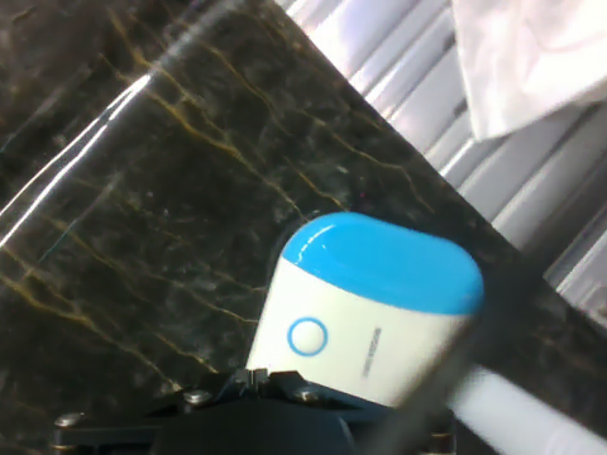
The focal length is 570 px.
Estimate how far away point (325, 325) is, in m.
0.382
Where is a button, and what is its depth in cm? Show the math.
Position in the image: (307, 330)
Edge pixels: (287, 336), (326, 336)
Size in pixels = 326 - 287 = 39 px
Real size ≈ 2.6 cm
Depth = focal length * real size / size in pixels = 570 * 2.6 / 39 = 38.0 cm
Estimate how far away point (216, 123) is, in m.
0.377
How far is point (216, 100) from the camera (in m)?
0.374
